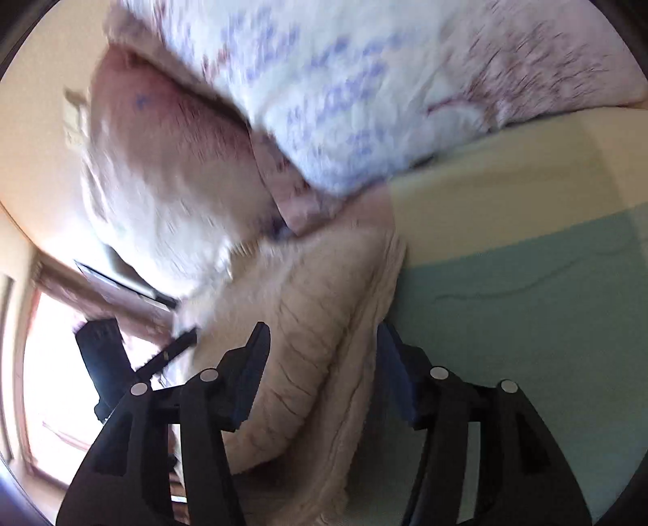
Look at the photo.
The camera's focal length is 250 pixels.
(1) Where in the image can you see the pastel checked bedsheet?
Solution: (526, 324)
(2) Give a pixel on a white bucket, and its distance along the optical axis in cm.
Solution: This image doesn't seem to have a white bucket in it.
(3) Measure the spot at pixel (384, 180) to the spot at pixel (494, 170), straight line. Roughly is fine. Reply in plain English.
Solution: ~10 centimeters
